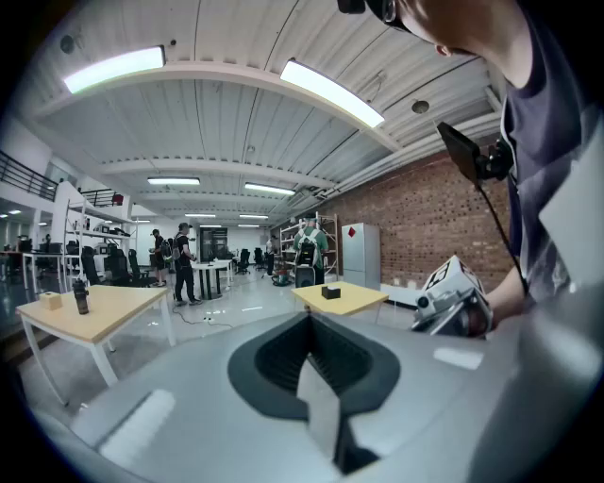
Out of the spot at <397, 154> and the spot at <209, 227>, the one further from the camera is the spot at <209, 227>.
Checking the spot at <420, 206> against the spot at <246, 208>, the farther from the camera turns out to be the spot at <246, 208>.
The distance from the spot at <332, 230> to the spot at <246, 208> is 3.37 meters.
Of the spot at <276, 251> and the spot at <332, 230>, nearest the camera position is the spot at <332, 230>.
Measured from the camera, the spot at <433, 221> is 1.70 meters away.
